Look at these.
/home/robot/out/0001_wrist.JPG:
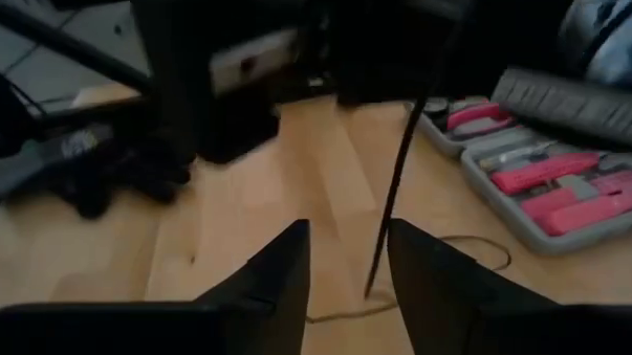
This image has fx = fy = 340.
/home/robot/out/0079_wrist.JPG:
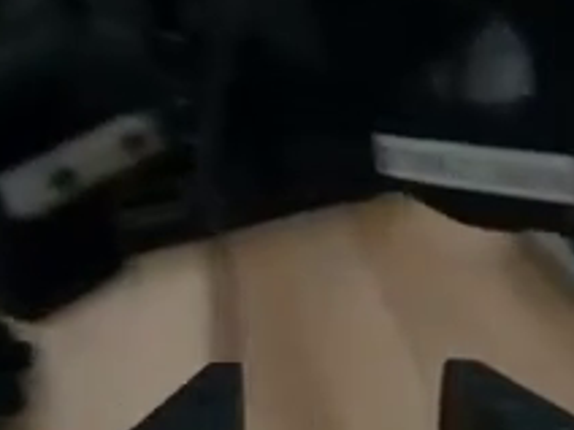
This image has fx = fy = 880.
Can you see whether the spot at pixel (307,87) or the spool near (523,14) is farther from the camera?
The more distant is the spot at pixel (307,87).
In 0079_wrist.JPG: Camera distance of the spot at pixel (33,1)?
It's roughly 266 millimetres from the lens.
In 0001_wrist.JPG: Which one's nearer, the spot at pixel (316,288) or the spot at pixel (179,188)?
The spot at pixel (316,288) is nearer the lens.
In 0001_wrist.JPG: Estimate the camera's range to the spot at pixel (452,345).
About 66 millimetres from the camera.
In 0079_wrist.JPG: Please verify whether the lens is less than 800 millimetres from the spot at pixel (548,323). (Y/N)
Y
